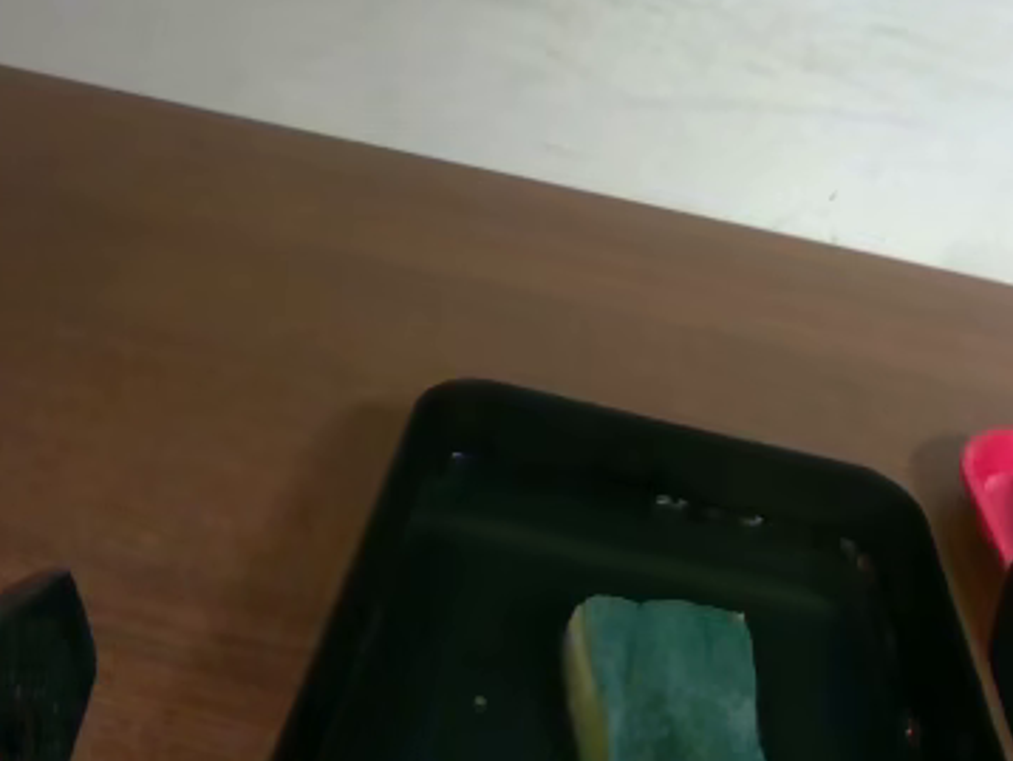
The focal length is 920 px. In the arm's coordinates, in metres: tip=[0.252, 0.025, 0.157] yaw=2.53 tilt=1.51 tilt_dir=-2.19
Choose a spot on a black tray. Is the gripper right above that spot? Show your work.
Black tray: at (556, 502)
Going straight down, the gripper lands: below the image
Gap right in the image: about 0.035 m
Gap up in the image: about 0.201 m
Image right, in the arm's axes = (cos(yaw), sin(yaw)) = (cos(2.53), sin(2.53)) = (-0.819, 0.574)
Image up, in the arm's axes = (-sin(yaw), cos(yaw)) = (-0.574, -0.819)
Move = gap right * image right + gap up * image up = 0.035 * (-0.819, 0.574) + 0.201 * (-0.574, -0.819) = (-0.144, -0.145) m
Target = tip + move = (0.252, 0.025) + (-0.144, -0.145) = (0.108, -0.120) m
Length of the move = sqrt((-0.144)^2 + (-0.145)^2) = 0.204 m
Lined up (within 0.02 m)? 0.204 >= 0.02, so no
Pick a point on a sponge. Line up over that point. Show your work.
Sponge: at (655, 654)
Going straight down, the gripper lands: below the image
Gap right in the image: about 0.059 m
Gap up in the image: about 0.116 m
Image right, in the arm's axes = (cos(yaw), sin(yaw)) = (cos(2.53), sin(2.53)) = (-0.819, 0.574)
Image up, in the arm's axes = (-sin(yaw), cos(yaw)) = (-0.574, -0.819)
Move = gap right * image right + gap up * image up = 0.059 * (-0.819, 0.574) + 0.116 * (-0.574, -0.819) = (-0.115, -0.061) m
Target = tip + move = (0.252, 0.025) + (-0.115, -0.061) = (0.137, -0.036) m
Length of the move = sqrt((-0.115)^2 + (-0.061)^2) = 0.130 m
Lined up before moving (within 0.02 m)? 0.130 >= 0.02, so no
